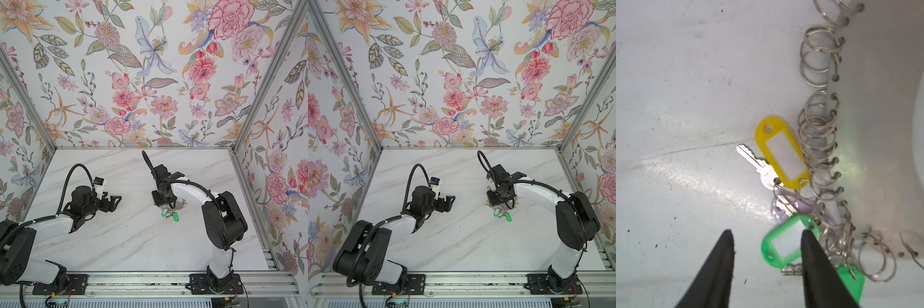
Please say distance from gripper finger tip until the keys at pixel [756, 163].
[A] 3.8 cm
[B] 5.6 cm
B
